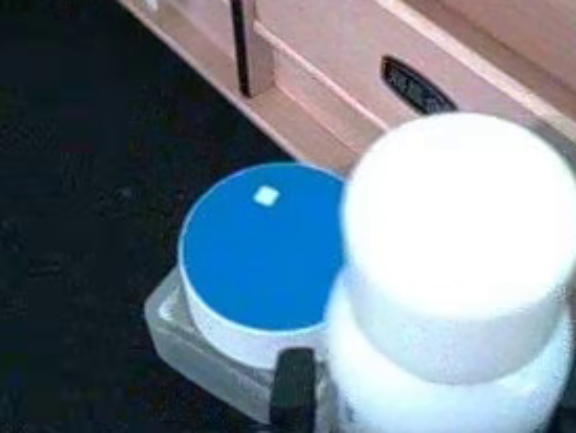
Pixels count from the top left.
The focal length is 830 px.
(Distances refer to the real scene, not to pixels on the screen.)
- What is the distance between the point at (x=3, y=107) and the point at (x=7, y=111), measured point to point?
- 0.3 cm.
- what is distance of the point at (x=51, y=162) to the camera
A) 31.1 cm B) 17.5 cm C) 55.3 cm
- A) 31.1 cm
- I want to know how far the point at (x=3, y=107) is from the camera.
A) 21.2 cm B) 50.3 cm C) 32.7 cm
- C) 32.7 cm
- The point at (x=229, y=339) or the point at (x=7, y=111): which one is farther away from the camera?
A) the point at (x=229, y=339) B) the point at (x=7, y=111)
- B) the point at (x=7, y=111)
- Which is the more faraway one, the point at (x=269, y=21) or the point at (x=321, y=289)?
A) the point at (x=321, y=289) B) the point at (x=269, y=21)
- B) the point at (x=269, y=21)
- I'd like to know the distance between the point at (x=321, y=289) and the point at (x=304, y=300).
- 0.5 cm.
- Camera-to-point at (x=304, y=300) range?
A) 11.1 cm B) 21.1 cm
- B) 21.1 cm
- In the actual world, the point at (x=51, y=162) is how far from the point at (x=269, y=21)?
A) 4.7 cm B) 9.6 cm C) 13.7 cm D) 6.7 cm
- B) 9.6 cm
